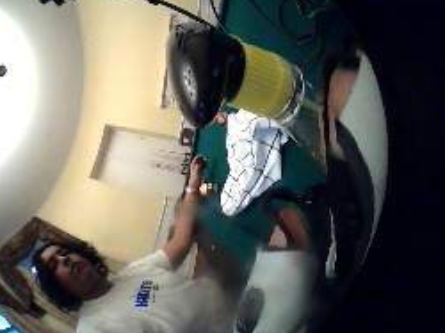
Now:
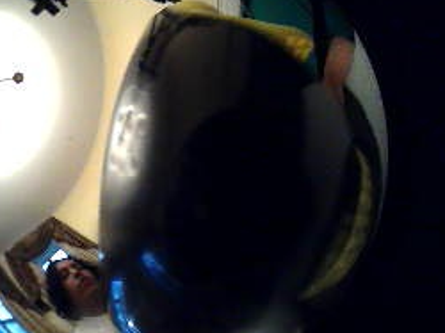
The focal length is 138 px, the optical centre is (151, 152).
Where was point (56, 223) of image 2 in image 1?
[39, 223]
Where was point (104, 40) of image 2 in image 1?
[85, 36]
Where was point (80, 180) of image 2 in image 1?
[61, 179]
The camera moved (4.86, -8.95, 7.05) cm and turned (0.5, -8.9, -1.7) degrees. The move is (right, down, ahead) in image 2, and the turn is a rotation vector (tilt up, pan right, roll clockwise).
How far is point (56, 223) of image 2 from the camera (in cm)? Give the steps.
Same point in image 1: (39, 223)
Lens distortion: too large to triangulate
Depth by eye ≈ 241.0 cm
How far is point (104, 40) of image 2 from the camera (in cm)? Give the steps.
Same point in image 1: (85, 36)
Lens distortion: too large to triangulate
Depth by eye ≈ 310.8 cm
